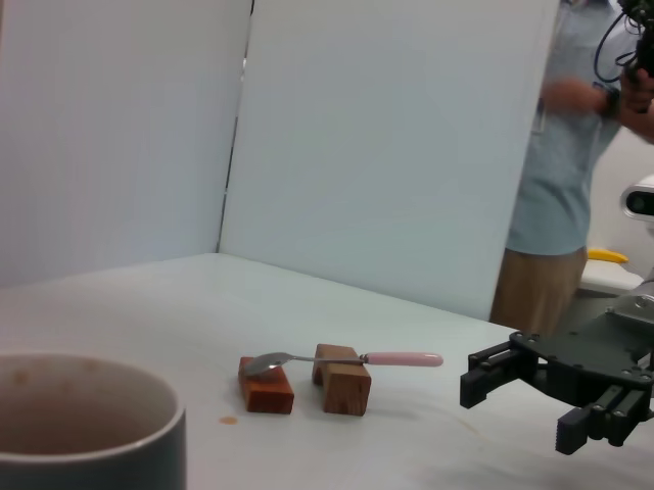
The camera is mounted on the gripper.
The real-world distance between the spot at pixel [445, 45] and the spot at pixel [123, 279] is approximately 0.506 metres.
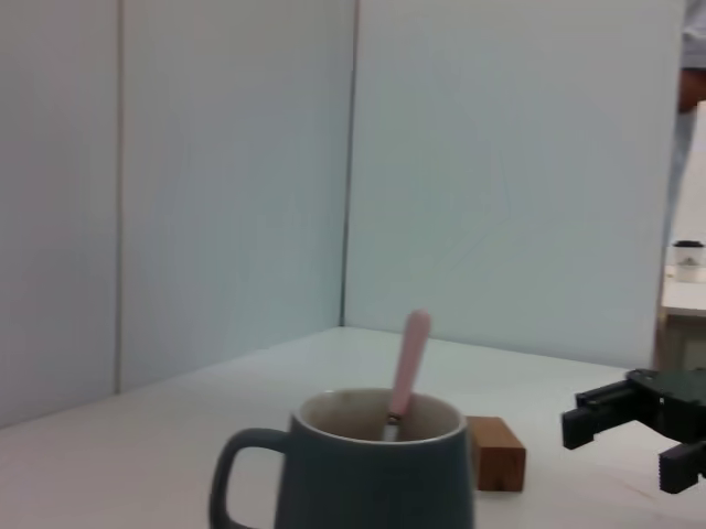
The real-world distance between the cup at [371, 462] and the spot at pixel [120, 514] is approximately 0.205 metres.
